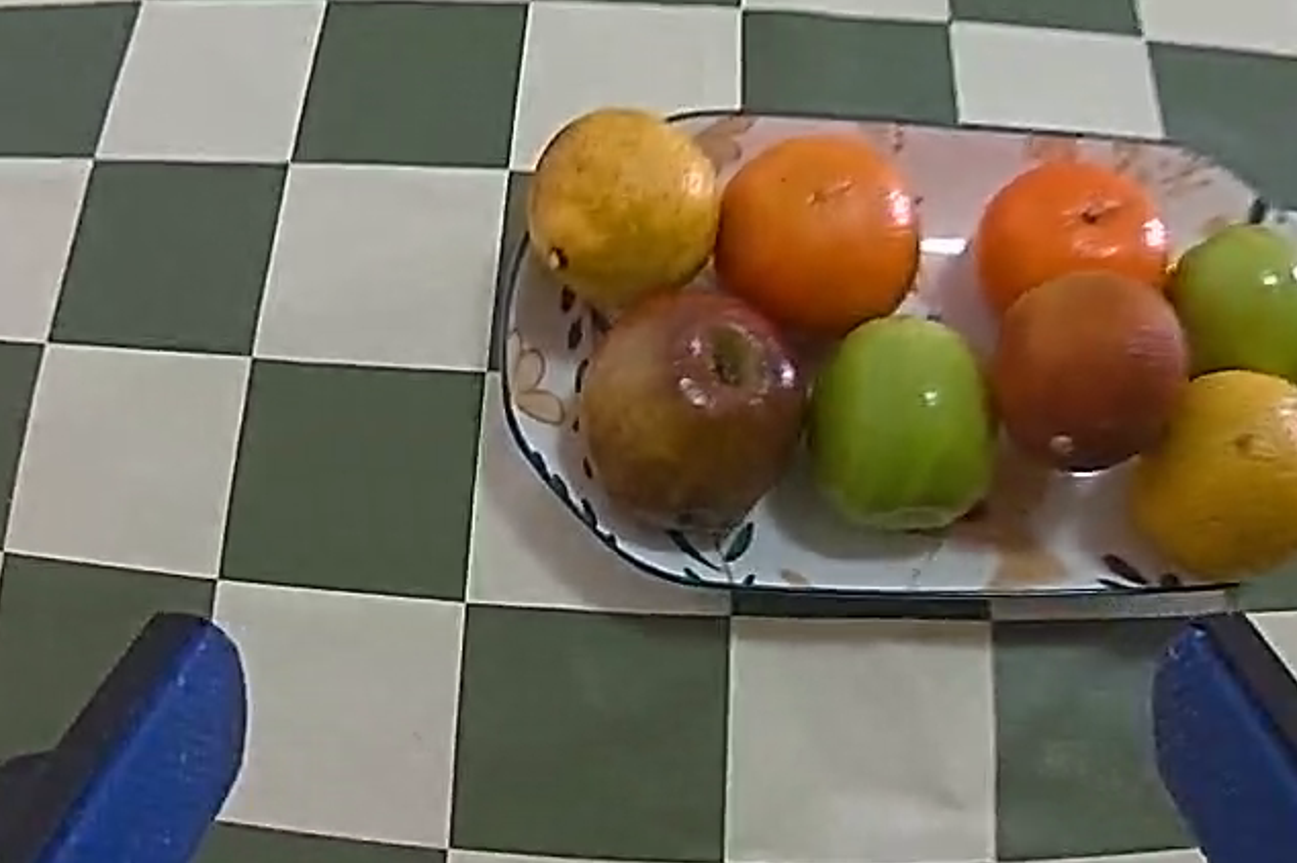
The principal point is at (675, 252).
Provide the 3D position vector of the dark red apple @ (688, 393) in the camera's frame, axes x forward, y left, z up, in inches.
(13.0, 0.0, -1.3)

